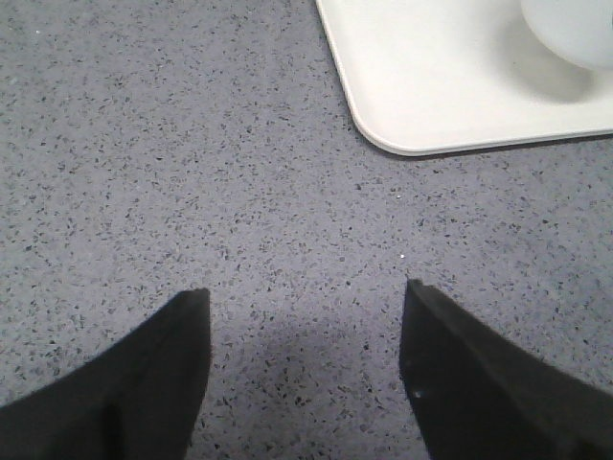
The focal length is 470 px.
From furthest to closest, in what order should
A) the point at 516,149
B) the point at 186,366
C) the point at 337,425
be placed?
the point at 516,149
the point at 337,425
the point at 186,366

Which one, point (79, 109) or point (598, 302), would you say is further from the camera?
point (79, 109)

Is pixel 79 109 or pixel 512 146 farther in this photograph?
pixel 512 146

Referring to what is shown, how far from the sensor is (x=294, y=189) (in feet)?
0.876

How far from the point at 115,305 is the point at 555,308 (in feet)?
0.727

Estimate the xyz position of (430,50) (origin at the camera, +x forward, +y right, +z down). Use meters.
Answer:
(0.334, 0.086, -0.113)

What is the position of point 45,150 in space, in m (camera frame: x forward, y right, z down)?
(0.261, -0.144, -0.033)

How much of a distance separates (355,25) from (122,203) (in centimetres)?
20.4

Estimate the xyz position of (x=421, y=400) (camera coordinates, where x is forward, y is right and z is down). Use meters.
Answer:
(0.103, 0.025, 0.041)

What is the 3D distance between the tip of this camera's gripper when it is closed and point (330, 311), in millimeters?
120

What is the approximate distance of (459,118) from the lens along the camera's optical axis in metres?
0.306

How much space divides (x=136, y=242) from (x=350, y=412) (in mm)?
132

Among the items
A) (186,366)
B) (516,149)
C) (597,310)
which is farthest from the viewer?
(516,149)

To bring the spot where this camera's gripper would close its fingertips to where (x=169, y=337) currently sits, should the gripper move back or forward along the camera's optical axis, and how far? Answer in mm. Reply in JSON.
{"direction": "back", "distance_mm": 31}

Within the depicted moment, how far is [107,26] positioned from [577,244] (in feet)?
1.047

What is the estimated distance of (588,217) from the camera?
0.281m

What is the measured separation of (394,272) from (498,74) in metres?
0.173

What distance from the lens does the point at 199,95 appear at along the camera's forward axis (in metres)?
0.293

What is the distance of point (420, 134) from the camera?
0.296 m

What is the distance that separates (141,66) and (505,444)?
29.4 centimetres

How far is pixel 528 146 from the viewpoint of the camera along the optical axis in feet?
0.991

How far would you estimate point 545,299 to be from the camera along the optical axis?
251mm

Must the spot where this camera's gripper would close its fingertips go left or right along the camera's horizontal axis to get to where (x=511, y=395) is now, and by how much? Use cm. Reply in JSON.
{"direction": "right", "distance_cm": 2.9}

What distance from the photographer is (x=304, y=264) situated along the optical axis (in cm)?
24.5

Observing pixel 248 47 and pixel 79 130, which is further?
pixel 248 47

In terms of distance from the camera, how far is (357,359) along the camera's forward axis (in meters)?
0.225

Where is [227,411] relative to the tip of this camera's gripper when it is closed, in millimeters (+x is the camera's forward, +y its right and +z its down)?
(91, -35, 55)
